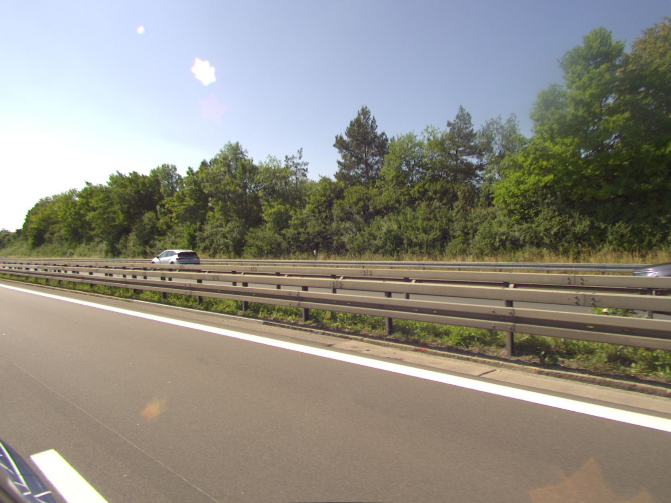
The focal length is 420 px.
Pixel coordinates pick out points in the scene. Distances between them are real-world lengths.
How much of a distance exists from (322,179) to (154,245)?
93.6 ft

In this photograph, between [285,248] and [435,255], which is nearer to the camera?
[435,255]

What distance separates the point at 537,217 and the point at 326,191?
1758cm

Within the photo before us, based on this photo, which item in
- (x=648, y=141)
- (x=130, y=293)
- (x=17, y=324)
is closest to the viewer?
(x=17, y=324)

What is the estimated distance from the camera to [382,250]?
28859 millimetres

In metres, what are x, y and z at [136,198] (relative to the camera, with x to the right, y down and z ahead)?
(-27.80, -7.11, 58.61)

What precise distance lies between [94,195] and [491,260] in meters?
75.7

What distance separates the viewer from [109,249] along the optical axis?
2498 inches

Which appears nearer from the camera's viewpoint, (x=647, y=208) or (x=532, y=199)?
(x=647, y=208)

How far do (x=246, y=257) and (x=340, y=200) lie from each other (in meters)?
11.8

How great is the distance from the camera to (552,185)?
22.0 meters

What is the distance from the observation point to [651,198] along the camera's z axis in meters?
20.0

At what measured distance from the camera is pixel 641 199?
2082cm

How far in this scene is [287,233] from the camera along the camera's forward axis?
119 feet

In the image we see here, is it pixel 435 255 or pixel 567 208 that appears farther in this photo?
pixel 435 255

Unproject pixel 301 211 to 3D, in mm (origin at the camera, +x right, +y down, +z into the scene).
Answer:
(-3021, -3471, 37129)

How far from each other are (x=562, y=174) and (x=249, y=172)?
27647 millimetres

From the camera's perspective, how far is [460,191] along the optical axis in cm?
2779

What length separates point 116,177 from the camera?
6624cm

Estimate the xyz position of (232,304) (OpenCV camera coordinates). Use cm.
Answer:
(-258, 130, 1053)

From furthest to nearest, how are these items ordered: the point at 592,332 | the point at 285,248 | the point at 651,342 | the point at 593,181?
the point at 285,248
the point at 593,181
the point at 592,332
the point at 651,342

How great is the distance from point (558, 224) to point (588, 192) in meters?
2.08

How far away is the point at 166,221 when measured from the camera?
54.0 metres
